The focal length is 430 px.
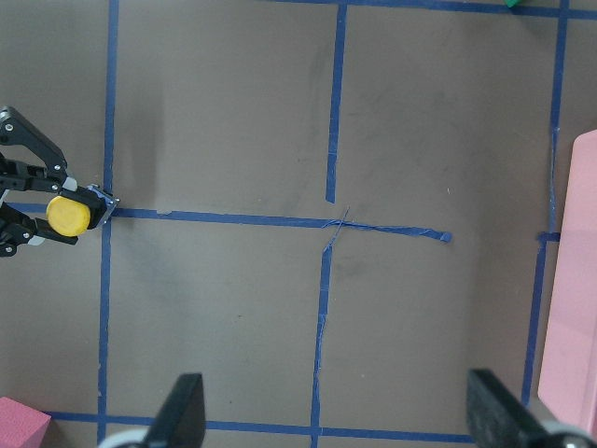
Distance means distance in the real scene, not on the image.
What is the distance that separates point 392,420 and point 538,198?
29.3 centimetres

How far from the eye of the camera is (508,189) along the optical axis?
18.47 inches

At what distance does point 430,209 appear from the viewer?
0.471 m

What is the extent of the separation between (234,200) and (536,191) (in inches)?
12.91

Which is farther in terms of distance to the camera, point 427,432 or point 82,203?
point 427,432

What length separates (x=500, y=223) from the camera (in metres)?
0.471

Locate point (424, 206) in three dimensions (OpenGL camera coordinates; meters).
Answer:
(0.136, 0.021, -0.471)

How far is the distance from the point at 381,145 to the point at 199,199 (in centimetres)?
20.5

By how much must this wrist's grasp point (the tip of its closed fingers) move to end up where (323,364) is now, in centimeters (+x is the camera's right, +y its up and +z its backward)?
(1.4, -9.6, -32.1)

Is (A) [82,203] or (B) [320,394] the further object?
(B) [320,394]

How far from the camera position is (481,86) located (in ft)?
1.516

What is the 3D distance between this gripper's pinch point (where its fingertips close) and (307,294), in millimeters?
317

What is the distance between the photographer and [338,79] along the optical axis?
46.3 cm

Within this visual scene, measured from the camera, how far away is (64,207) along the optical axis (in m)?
0.391

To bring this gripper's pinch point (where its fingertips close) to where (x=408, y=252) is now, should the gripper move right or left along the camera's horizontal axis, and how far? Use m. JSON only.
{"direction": "right", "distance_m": 0.106}

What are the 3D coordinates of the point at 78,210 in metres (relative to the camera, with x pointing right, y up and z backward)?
(-0.200, 0.014, -0.393)

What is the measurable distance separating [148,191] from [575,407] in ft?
1.571

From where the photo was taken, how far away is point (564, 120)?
464mm

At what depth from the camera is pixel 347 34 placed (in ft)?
1.507

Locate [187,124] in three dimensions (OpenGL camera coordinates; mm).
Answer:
(-121, 109, -466)

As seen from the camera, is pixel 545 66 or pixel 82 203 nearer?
pixel 82 203

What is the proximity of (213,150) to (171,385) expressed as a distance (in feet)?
0.867

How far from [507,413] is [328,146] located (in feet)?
1.238

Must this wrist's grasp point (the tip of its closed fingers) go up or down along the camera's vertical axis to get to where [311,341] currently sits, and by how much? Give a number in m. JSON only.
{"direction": "down", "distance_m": 0.070}

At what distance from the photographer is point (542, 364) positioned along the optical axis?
0.479 metres
